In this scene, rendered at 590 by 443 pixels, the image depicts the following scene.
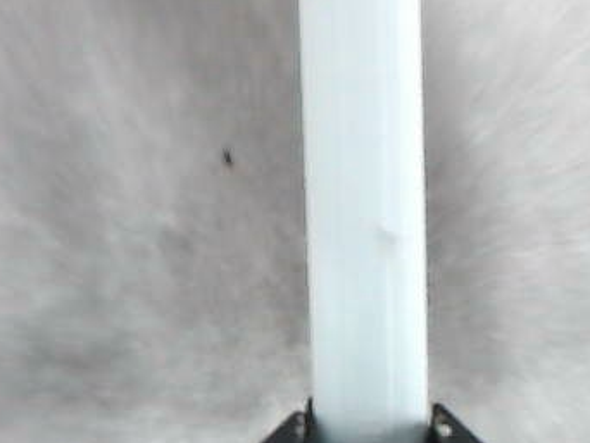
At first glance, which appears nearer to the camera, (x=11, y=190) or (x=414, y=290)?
(x=414, y=290)

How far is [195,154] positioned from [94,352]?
0.054 meters

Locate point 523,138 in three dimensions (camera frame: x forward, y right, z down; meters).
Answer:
(0.199, 0.059, -0.021)

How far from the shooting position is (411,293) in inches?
4.48

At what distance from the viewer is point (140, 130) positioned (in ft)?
0.662

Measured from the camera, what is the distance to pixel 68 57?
20.5cm

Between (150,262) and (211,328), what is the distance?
0.022 metres

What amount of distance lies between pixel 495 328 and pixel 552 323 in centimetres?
1.5

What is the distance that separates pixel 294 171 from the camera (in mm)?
200

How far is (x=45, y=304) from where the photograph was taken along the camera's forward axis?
0.195m

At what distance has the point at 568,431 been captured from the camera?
0.616 ft

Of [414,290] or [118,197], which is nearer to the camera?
[414,290]

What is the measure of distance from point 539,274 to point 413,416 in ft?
0.301

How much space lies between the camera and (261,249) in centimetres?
19.6

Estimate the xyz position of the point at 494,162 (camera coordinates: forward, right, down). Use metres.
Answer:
(0.198, 0.051, -0.015)

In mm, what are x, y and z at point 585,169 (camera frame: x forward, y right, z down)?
(198, 75, -14)

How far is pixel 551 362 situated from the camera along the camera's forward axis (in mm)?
190

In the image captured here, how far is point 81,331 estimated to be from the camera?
7.64 inches

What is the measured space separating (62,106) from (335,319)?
0.116 metres

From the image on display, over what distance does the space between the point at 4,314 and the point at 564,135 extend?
14.6 centimetres

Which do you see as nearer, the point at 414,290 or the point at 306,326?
the point at 414,290
